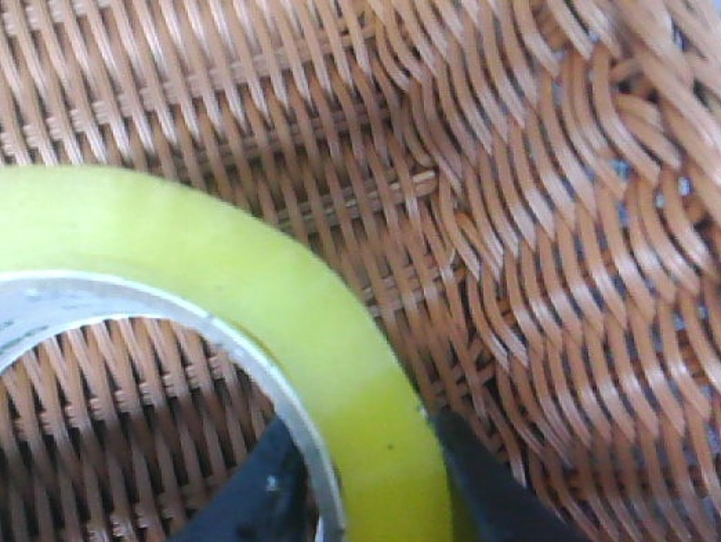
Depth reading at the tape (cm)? 9.3
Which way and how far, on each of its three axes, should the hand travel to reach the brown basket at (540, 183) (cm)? right: 3.5, up: 4.7 and forward: 3.6
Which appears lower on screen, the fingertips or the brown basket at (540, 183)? the fingertips
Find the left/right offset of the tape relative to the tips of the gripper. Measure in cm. left: 4.4
